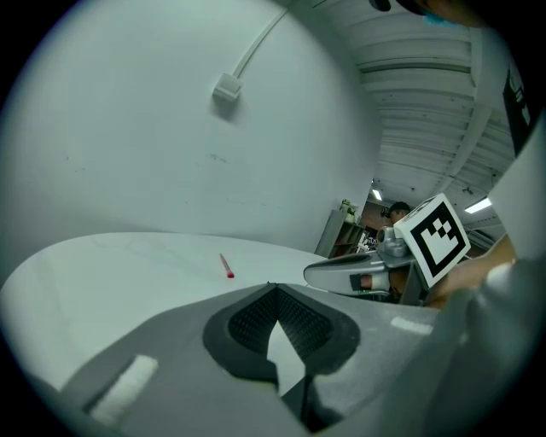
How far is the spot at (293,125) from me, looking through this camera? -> Around 22.4 in.
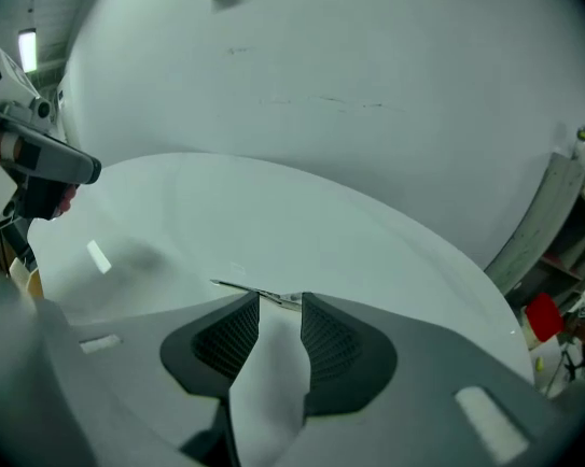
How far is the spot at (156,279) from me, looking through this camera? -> Around 5.4 in.
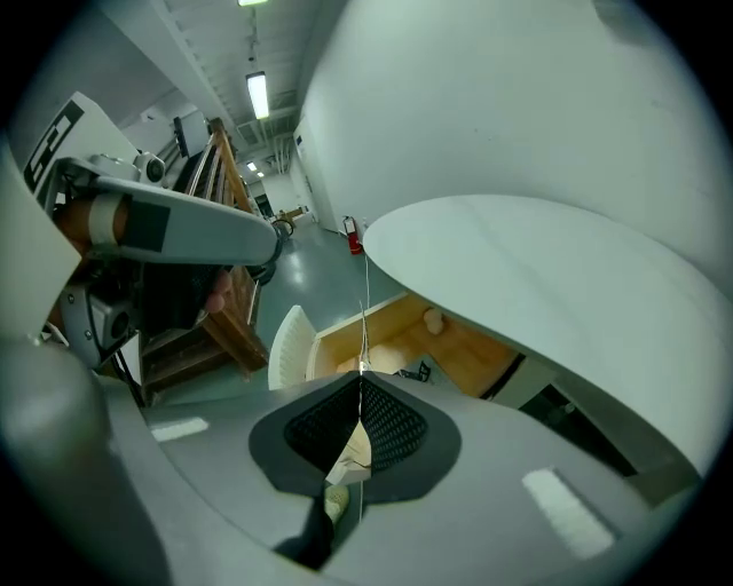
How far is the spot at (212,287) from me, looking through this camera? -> Around 3.7 in.
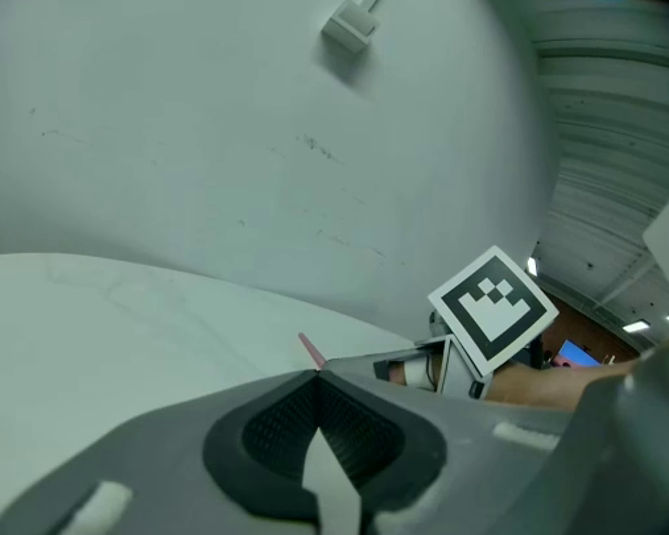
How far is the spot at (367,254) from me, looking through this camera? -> Around 19.9 in.
